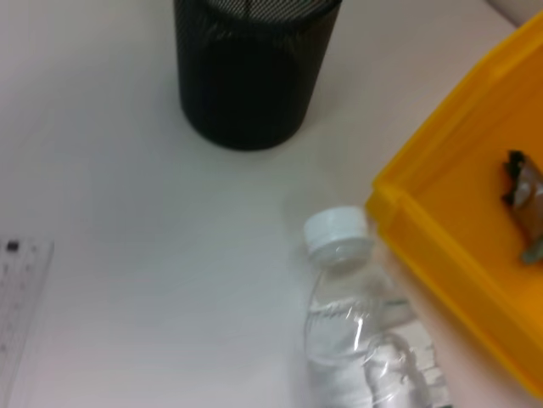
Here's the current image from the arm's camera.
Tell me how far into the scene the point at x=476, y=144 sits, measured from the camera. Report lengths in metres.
0.325m.
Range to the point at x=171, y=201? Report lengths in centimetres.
28.7cm.
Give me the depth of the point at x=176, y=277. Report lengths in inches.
10.6in.
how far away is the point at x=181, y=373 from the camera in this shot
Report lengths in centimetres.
25.1cm.
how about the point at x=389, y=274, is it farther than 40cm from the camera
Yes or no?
No.
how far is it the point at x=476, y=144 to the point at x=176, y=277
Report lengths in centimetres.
20.1cm.
